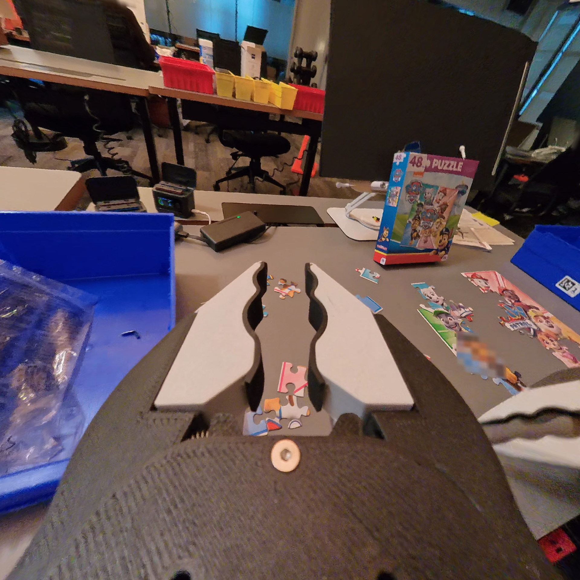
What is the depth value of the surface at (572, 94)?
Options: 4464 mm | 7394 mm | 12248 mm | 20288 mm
4464 mm
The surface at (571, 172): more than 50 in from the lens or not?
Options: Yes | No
Yes
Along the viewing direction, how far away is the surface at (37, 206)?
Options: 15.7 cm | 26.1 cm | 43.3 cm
43.3 cm
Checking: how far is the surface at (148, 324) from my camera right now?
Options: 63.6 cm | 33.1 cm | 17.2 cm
33.1 cm
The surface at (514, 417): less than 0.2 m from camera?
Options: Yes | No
No
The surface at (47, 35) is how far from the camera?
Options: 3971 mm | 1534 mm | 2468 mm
1534 mm
